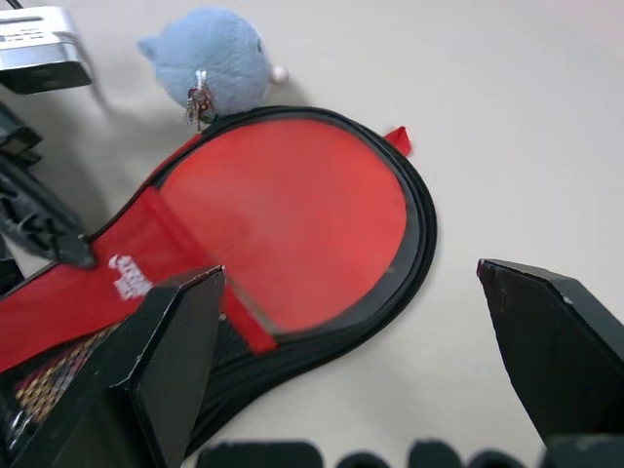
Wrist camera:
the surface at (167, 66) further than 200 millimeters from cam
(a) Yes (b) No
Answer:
a
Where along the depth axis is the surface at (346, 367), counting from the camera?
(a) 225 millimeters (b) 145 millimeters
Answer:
a
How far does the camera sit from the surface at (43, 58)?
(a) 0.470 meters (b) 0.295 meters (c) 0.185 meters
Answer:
c
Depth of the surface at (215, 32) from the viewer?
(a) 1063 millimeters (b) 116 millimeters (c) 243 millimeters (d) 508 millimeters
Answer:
c
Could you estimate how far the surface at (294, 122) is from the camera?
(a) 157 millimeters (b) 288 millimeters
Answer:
b
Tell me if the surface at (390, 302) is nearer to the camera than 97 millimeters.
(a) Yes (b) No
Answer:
b
